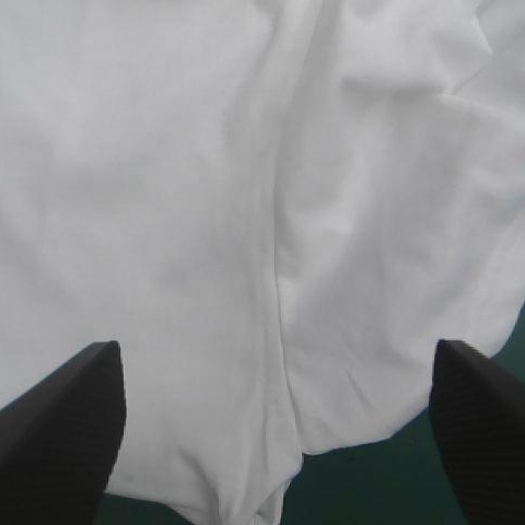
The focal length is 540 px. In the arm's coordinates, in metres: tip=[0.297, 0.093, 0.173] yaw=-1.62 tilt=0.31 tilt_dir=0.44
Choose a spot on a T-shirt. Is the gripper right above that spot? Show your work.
T-shirt: at (275, 196)
Going straight down, the gripper lands at: (306, 296)
Error right in the picture ≈ -0.013 m
Error up in the picture ≈ 0.039 m
Picture right, in the arm's axes = (cos(yaw), sin(yaw)) = (cos(-1.62), sin(-1.62)) = (-0.049, -0.999)
Picture up, in the arm's axes = (-sin(yaw), cos(yaw)) = (0.999, -0.049)
Move = error right · picture right + error up · picture up = -0.013 · (-0.049, -0.999) + 0.039 · (0.999, -0.049) = (0.040, 0.011) m
Goal = tip + move = (0.297, 0.093) + (0.040, 0.011) = (0.337, 0.104) m
Distance to move = √(0.040² + 0.011²) = 0.041 m
Lined up (within 0.02 m)? 0.041 ≥ 0.02, so no
